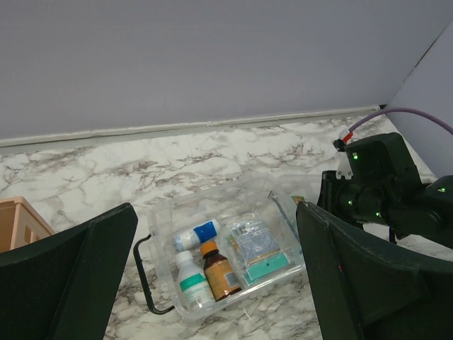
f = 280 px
Query: Does the end effector have to travel left to line up with the black handle? Return a boolean.
Result: true
Query: I need to know whether the white bottle at x=192, y=281 is less than 500 mm from the hand's fingertips. Return a boolean.
Result: true
Query: What distance lies between the brown bottle at x=222, y=279 and the tips of the gripper?
Result: 315 mm
Query: What's the approach-axis offset to the black handle from the fingertips?
Result: 63 mm
